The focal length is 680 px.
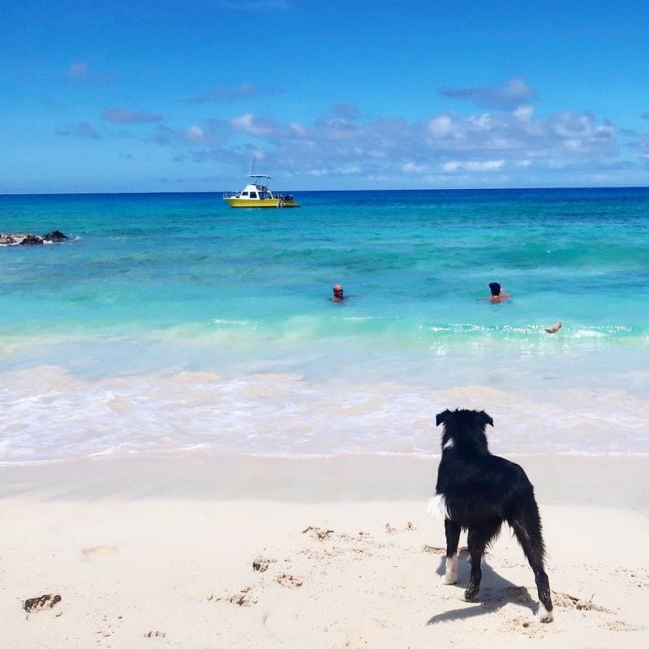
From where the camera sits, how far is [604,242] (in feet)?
99.2

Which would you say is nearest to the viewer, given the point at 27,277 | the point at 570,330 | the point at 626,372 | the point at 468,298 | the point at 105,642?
the point at 105,642

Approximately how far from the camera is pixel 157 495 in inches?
253

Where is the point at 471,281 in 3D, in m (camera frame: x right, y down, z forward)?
(4.38, -1.27, 20.31)

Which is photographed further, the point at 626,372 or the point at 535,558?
the point at 626,372

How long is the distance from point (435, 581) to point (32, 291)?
17.0 m

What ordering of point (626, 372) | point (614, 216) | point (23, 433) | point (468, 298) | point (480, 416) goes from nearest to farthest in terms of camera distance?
1. point (480, 416)
2. point (23, 433)
3. point (626, 372)
4. point (468, 298)
5. point (614, 216)

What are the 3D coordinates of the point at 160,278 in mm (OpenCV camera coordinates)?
(-5210, -1454, 21641)

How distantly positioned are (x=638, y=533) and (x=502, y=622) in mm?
1887

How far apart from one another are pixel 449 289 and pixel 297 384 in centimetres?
982

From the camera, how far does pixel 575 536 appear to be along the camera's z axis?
5480mm

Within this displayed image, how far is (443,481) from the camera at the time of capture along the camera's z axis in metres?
4.49

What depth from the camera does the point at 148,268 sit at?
78.9ft

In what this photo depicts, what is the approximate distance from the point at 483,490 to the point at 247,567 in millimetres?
1903

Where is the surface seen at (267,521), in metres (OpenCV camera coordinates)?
(-0.49, 1.67, 5.81)

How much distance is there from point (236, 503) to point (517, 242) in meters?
27.8

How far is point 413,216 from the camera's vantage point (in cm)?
5838

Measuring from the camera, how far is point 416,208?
75188 mm

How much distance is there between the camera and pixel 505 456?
7344 mm

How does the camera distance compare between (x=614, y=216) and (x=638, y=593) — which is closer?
(x=638, y=593)

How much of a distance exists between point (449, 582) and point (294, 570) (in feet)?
3.64

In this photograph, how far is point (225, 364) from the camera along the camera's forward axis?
1131cm
